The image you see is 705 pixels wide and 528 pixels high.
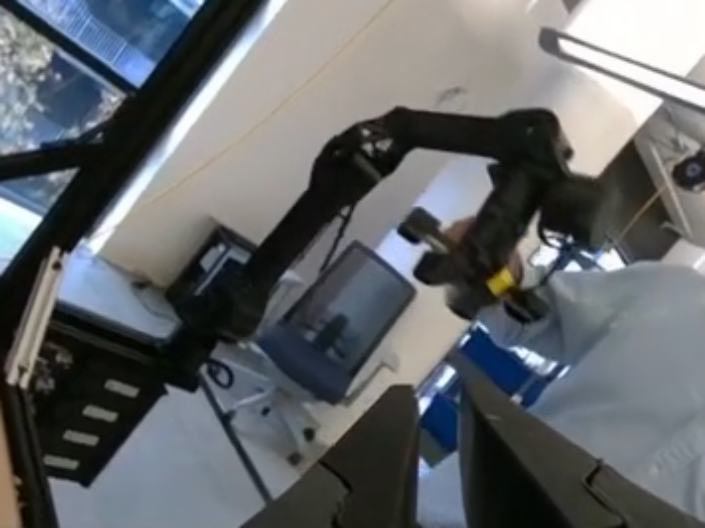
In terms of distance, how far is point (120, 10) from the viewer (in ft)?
10.21

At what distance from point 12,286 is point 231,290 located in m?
0.26

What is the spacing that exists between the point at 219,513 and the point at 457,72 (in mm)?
2528

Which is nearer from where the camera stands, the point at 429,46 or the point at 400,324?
the point at 429,46

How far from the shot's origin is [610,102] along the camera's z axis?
150.89 inches

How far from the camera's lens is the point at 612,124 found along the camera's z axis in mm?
3884

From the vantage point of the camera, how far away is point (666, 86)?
274.0 cm

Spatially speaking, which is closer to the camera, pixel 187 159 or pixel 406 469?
pixel 406 469

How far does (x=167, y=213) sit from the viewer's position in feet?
11.21

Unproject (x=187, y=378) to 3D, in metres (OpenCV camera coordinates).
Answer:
(-0.243, 0.169, 0.946)

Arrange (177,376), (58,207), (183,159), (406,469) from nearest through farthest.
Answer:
1. (406,469)
2. (58,207)
3. (177,376)
4. (183,159)

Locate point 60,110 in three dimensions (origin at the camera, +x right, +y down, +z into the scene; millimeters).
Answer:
(-1406, -738, 3171)

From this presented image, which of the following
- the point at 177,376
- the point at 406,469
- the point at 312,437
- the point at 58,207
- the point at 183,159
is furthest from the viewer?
the point at 312,437

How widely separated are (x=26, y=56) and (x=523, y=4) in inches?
98.88

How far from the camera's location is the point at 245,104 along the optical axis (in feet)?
10.89

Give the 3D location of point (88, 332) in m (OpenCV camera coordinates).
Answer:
(-0.345, 0.090, 0.843)

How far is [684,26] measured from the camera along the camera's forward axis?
3.52m

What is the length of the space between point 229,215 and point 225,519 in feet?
5.26

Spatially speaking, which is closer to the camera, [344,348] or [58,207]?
[58,207]

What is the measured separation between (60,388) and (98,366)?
52 millimetres

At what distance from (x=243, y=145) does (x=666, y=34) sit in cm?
239.5

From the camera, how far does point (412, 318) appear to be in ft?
13.12

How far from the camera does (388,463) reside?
0.239 feet
